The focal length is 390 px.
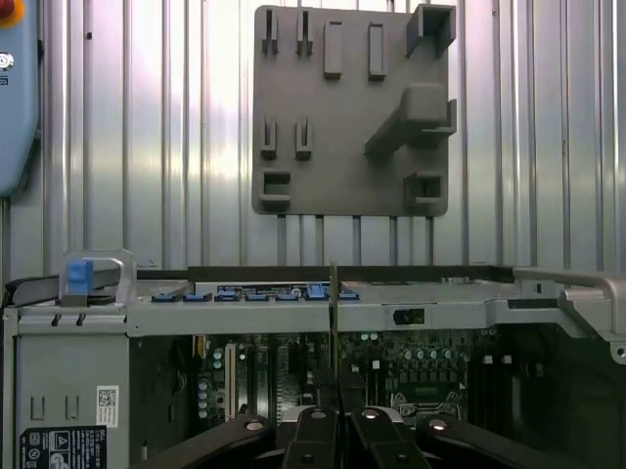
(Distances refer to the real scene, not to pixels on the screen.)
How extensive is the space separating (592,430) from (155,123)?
1.551ft

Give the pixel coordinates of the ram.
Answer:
(334, 313)

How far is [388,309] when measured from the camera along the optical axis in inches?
9.53

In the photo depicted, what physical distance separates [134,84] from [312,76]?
0.185 meters

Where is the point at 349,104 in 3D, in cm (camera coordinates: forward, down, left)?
(40.7, -14.3, -4.0)

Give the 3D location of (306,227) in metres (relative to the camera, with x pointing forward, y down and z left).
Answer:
(0.409, -0.014, 0.005)

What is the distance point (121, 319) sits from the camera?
232mm

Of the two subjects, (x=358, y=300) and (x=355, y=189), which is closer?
(x=358, y=300)

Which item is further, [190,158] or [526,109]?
[526,109]

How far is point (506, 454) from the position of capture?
0.093m

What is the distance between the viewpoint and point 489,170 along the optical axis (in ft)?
1.393

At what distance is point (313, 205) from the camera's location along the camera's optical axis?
405 millimetres

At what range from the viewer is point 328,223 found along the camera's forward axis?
41.0 cm

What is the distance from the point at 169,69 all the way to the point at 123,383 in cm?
31.6

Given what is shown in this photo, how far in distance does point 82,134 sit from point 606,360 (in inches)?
19.79

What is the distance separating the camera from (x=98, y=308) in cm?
23.4

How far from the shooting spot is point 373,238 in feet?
1.358

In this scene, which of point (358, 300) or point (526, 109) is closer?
point (358, 300)
